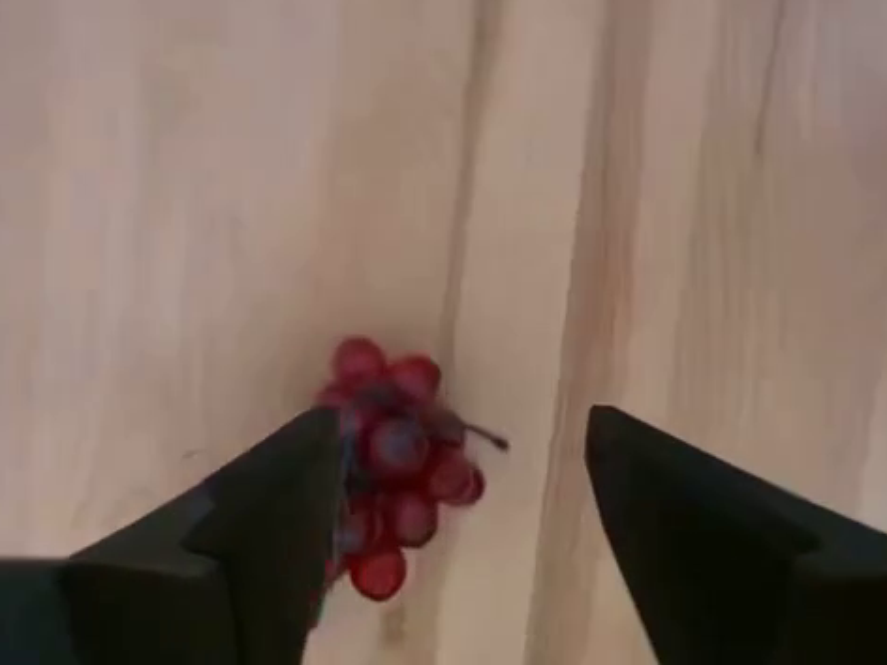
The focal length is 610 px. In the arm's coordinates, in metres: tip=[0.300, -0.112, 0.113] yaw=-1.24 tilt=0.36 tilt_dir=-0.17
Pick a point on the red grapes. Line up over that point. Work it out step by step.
Red grapes: at (397, 466)
Going straight down, the gripper lands at: (389, 383)
Offset right in the picture: about 0.000 m
Offset up in the picture: about -0.023 m
Picture right, in the arm's axes = (cos(yaw), sin(yaw)) = (cos(-1.24), sin(-1.24)) = (0.325, -0.946)
Picture up, in the arm's axes = (-sin(yaw), cos(yaw)) = (0.946, 0.325)
Move = offset right * picture right + offset up * picture up = 0.000 * (0.325, -0.946) + (-0.023) * (0.946, 0.325) = (-0.022, -0.007) m
Target = tip + move = (0.300, -0.112) + (-0.022, -0.007) = (0.278, -0.119) m
Distance to move = sqrt((-0.022)^2 + (-0.007)^2) = 0.023 m
Lined up to begin with (within 0.02 m)? 0.023 >= 0.02, so no
